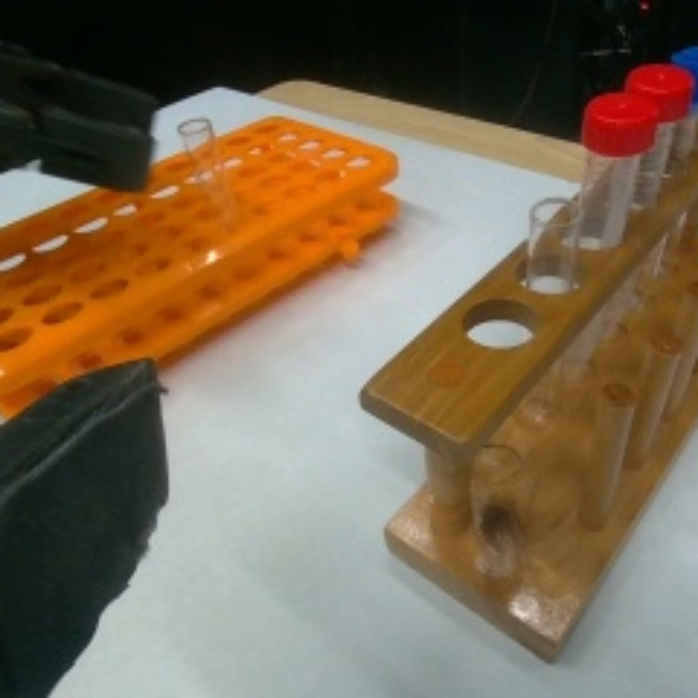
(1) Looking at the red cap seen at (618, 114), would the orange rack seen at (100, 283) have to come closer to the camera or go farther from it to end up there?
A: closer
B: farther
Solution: A
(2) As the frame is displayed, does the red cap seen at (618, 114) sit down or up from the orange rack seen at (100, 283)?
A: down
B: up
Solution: B
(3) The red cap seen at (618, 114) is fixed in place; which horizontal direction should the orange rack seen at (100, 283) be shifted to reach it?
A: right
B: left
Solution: A
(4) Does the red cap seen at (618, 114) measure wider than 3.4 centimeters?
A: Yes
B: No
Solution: B
